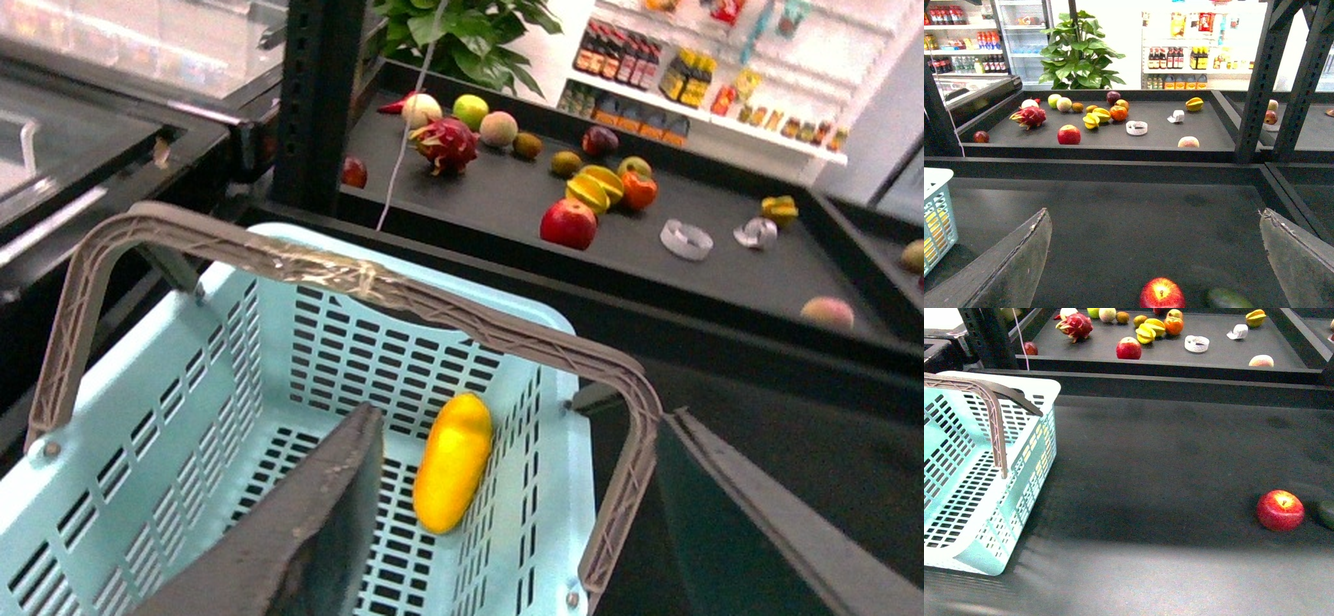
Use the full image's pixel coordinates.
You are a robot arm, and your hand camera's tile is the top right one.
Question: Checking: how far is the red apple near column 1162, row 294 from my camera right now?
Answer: I'd say 44.4 centimeters.

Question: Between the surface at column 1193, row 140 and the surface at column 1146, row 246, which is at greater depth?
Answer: The surface at column 1193, row 140 is the farther one.

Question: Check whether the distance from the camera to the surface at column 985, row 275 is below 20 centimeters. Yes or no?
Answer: yes

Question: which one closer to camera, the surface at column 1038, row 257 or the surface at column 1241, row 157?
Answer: The surface at column 1038, row 257 is closer.

